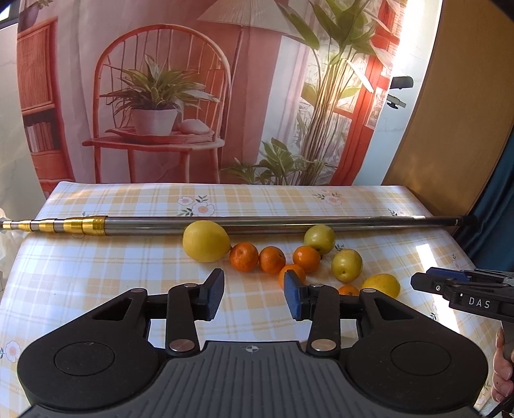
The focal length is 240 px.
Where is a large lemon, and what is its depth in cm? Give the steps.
Location: (206, 241)
Edge pixels: (182, 241), (229, 241)
Span in the image = 229 - 182 = 47 px
Real span ≈ 6.1 cm
Depth = focal length * real span / span in the image = 240 * 6.1 / 47 = 31.1 cm
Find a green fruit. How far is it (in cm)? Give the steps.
Location: (320, 237)
Edge pixels: (307, 230), (334, 245)
Span in the image = sqrt((334 - 307)^2 + (245 - 230)^2) = 31 px
Real span ≈ 4.6 cm
Depth = focal length * real span / span in the image = 240 * 4.6 / 31 = 35.6 cm
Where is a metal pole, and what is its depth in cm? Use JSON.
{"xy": [90, 225], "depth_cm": 30.1}
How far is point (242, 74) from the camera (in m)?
0.57
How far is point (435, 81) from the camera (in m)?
0.44
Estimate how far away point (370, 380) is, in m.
0.04
